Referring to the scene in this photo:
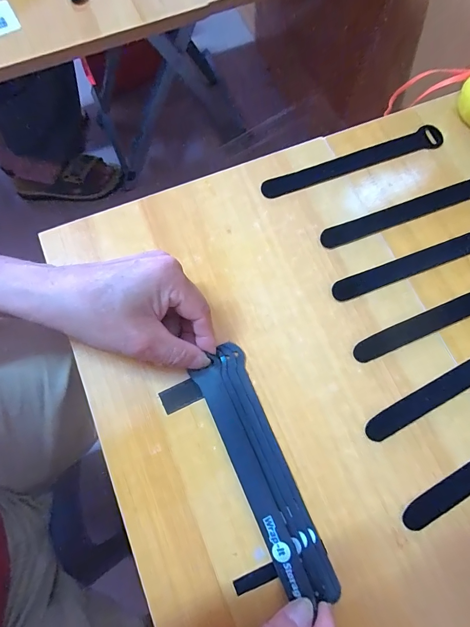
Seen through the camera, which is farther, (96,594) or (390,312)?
(96,594)

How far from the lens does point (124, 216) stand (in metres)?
0.32

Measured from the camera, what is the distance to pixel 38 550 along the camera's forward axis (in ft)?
1.21

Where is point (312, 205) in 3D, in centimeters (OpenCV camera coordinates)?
(7.6, -10.6, 33.3)

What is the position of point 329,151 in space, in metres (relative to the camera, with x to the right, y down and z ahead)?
(0.096, -0.165, 0.346)

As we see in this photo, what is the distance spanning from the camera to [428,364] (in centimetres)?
29.2

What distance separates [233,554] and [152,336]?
17.3 centimetres

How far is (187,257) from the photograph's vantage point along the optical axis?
31.4cm

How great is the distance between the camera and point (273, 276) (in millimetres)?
311

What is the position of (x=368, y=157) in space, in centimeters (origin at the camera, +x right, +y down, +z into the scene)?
(13.6, -15.9, 34.6)

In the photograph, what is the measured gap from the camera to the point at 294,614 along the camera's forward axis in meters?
0.22

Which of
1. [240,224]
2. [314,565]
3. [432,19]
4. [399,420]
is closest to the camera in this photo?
[314,565]

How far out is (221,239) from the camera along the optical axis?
321mm

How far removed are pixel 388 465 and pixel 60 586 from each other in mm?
366

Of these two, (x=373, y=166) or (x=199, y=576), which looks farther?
(x=373, y=166)

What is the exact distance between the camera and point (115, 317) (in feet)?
0.74

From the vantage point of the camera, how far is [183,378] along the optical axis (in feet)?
0.93

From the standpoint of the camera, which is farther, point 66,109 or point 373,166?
point 66,109

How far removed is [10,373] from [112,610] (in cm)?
27.4

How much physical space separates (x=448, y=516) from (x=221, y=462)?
17.8cm

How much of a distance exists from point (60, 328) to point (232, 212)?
0.610ft

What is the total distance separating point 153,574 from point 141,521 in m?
0.04

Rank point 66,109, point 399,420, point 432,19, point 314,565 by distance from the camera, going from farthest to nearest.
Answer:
point 66,109
point 432,19
point 399,420
point 314,565
